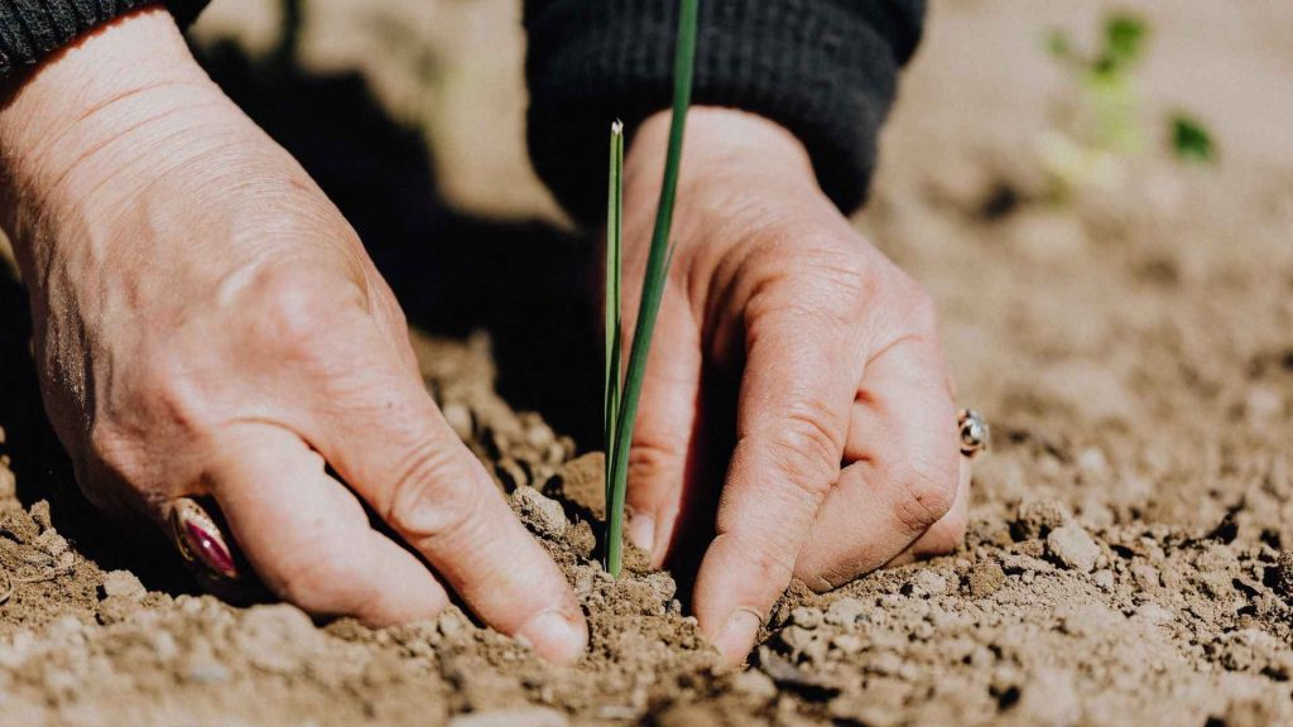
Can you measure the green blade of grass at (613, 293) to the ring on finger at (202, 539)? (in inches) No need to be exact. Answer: About 4 inches.
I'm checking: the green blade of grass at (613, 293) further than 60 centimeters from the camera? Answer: No.
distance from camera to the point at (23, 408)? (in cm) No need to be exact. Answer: Close to 37 centimeters.
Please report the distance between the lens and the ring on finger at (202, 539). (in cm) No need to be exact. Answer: Close to 28 centimeters.
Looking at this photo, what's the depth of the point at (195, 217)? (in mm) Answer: About 300 millimeters.
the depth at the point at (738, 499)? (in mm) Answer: It's 310 millimeters away.
